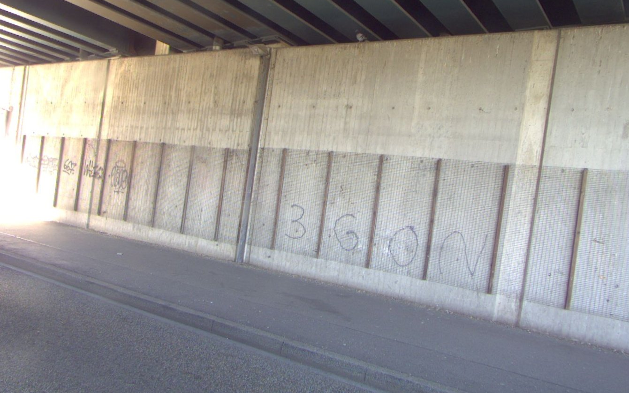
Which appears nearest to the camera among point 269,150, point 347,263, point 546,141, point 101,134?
point 546,141

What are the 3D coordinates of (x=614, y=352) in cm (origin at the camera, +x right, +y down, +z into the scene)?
(411, 206, 638)

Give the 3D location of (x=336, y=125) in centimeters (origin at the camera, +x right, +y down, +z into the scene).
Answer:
(41, -131, 899)

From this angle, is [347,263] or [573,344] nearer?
[573,344]

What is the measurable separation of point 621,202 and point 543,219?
1005mm

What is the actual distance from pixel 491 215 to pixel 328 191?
297 centimetres

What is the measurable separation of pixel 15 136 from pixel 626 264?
1657 cm

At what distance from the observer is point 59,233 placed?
11.3m

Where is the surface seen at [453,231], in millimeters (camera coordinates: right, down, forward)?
(2306, 572, 7756)

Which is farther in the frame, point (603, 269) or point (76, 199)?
point (76, 199)

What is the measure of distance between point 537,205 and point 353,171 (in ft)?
10.4

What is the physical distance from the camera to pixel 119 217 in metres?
12.0

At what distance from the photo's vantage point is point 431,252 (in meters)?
7.86

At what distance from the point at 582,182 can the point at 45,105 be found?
1432cm

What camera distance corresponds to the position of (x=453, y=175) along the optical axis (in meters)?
7.83

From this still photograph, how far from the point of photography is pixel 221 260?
32.9 ft

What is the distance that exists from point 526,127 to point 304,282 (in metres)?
4.52

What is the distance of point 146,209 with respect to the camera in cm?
1147

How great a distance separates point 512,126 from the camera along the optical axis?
7.46 metres

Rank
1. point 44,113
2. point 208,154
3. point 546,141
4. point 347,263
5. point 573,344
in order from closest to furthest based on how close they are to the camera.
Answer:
point 573,344 → point 546,141 → point 347,263 → point 208,154 → point 44,113

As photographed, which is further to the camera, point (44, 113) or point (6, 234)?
point (44, 113)

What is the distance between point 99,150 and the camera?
1269 cm

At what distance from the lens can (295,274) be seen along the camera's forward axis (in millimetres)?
9183
